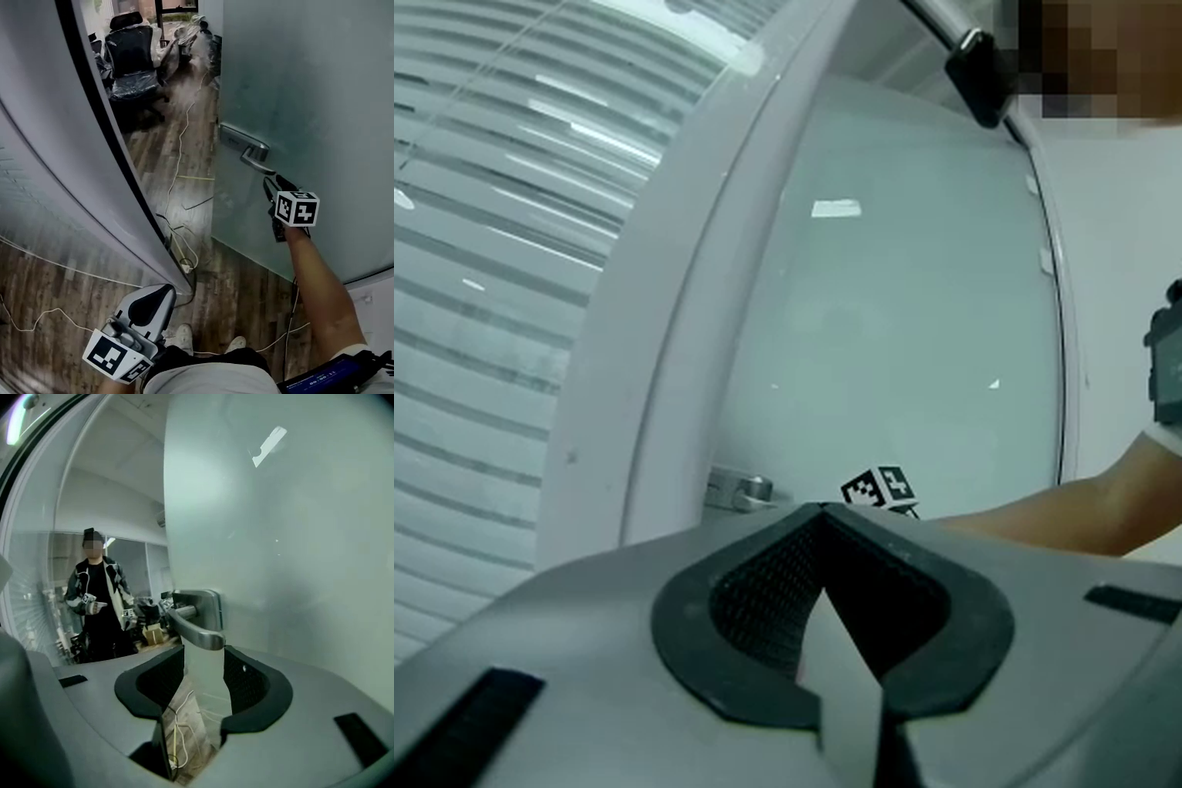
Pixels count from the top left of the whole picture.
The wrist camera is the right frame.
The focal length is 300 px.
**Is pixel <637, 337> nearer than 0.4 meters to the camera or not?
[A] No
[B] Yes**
B

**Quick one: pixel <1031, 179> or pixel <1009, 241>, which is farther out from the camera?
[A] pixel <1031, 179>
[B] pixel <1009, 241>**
A

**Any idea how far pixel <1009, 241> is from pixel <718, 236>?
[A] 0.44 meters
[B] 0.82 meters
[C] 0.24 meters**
B

